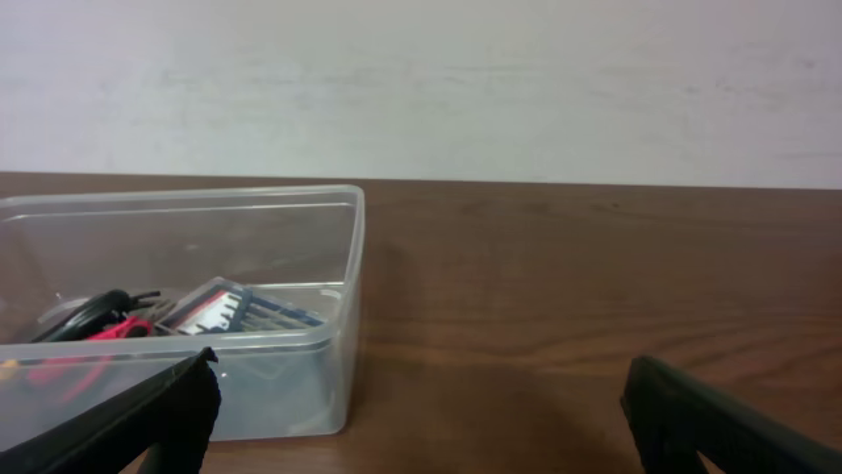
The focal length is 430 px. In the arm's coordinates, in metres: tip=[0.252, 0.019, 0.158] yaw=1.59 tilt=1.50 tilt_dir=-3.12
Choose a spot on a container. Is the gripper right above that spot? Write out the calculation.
Container: pixel (270, 237)
Where the gripper would land: below the picture
Offset right in the picture ≈ -0.141 m
Offset up in the picture ≈ 0.271 m
Picture right, in the arm's axes = (cos(yaw), sin(yaw)) = (cos(1.59), sin(1.59)) = (-0.019, 1.000)
Picture up, in the arm's axes = (-sin(yaw), cos(yaw)) = (-1.000, -0.019)
Move = offset right × picture right + offset up × picture up = -0.141 × (-0.019, 1.000) + 0.271 × (-1.000, -0.019) = (-0.268, -0.146) m
Target = tip + move = (0.252, 0.019) + (-0.268, -0.146) = (-0.016, -0.127) m
Distance to move = √((-0.268)² + (-0.146)²) = 0.305 m
Lined up (within 0.02 m)? 0.305 ≥ 0.02, so no
